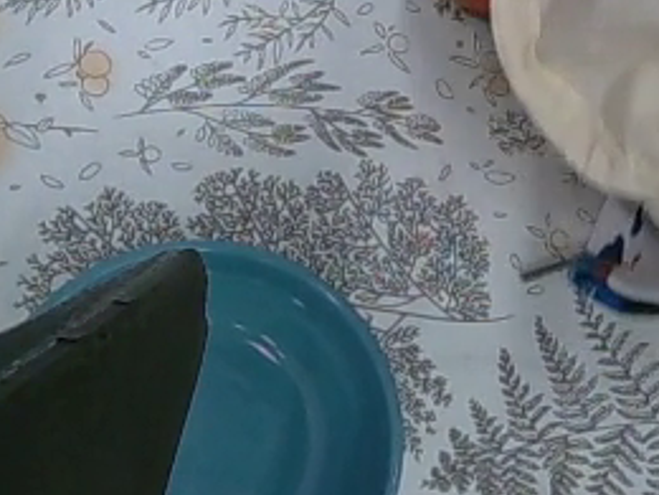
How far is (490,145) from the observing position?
36.4cm

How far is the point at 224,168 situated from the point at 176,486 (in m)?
0.10

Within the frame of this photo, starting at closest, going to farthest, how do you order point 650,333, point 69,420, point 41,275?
1. point 69,420
2. point 41,275
3. point 650,333

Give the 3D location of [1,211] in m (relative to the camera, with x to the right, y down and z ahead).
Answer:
(-0.103, -0.012, 0.337)

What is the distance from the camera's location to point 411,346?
34.7 cm

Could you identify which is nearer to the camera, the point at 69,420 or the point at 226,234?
the point at 69,420

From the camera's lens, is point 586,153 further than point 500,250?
No

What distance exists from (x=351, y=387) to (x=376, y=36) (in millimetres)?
131

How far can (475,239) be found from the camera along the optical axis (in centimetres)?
35.7

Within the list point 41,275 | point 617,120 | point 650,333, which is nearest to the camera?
point 617,120

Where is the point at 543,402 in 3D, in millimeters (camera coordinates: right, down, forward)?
(76, 55, 350)

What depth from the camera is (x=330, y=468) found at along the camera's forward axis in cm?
31.9

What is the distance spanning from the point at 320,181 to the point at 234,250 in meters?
0.06

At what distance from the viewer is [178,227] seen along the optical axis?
344mm

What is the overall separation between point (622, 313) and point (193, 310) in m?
0.24

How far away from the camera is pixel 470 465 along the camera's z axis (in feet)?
1.13

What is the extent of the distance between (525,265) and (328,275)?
0.237 ft

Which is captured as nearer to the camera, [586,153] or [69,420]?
[69,420]

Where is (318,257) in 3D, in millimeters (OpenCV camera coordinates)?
(-3, 3, 349)

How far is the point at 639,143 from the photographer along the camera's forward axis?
285 millimetres

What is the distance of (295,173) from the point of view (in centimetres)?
35.2

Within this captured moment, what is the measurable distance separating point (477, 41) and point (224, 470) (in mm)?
177

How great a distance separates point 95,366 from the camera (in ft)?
0.39
